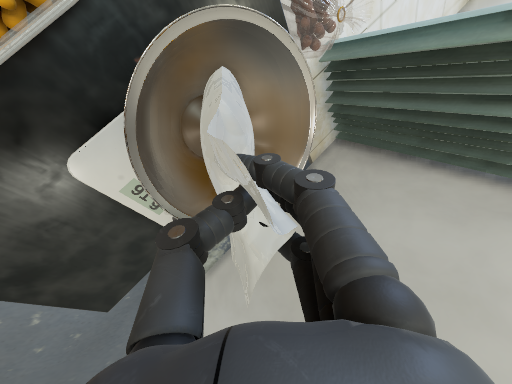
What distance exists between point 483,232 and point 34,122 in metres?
0.95

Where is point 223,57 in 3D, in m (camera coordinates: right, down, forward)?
(-0.034, -0.140, 0.187)

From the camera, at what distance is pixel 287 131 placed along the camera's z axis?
0.818ft

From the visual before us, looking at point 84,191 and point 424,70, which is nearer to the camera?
point 84,191

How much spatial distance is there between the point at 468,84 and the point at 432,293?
57.1cm

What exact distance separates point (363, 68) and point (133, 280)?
2.868 feet

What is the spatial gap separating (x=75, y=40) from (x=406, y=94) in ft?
2.72

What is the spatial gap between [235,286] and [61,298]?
61.4 centimetres

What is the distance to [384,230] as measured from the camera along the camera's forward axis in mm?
637

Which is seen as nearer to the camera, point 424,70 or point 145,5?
point 145,5

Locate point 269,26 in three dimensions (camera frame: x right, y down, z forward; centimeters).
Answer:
(1.1, -13.6, 14.7)

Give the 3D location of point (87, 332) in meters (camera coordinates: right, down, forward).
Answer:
(-0.630, 0.525, 0.671)

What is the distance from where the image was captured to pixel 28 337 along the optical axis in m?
0.57

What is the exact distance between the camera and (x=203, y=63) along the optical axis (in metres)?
0.19

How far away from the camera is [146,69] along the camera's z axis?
118 millimetres

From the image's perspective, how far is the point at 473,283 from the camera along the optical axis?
472 millimetres

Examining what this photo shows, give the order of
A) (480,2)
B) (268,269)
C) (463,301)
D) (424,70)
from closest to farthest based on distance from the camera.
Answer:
1. (463,301)
2. (424,70)
3. (268,269)
4. (480,2)

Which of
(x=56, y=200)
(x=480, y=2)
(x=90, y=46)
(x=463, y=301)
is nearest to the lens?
(x=90, y=46)

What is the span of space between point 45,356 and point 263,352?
108.7 centimetres

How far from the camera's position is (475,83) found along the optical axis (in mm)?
469

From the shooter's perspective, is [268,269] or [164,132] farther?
[268,269]

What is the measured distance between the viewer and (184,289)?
0.07 m

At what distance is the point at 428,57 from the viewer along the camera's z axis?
499mm
